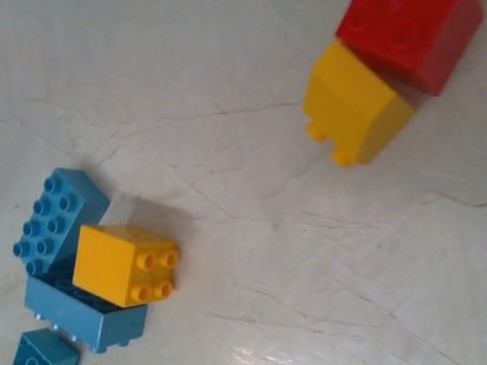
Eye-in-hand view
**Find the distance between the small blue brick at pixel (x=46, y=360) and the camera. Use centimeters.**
28.6 centimeters.

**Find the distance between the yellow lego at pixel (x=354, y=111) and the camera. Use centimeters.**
16.8 centimeters.

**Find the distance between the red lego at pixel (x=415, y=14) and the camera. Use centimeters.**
14.8 centimeters.

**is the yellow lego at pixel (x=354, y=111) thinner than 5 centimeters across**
Yep.

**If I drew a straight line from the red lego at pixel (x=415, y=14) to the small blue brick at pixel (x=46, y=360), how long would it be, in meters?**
0.260 meters.

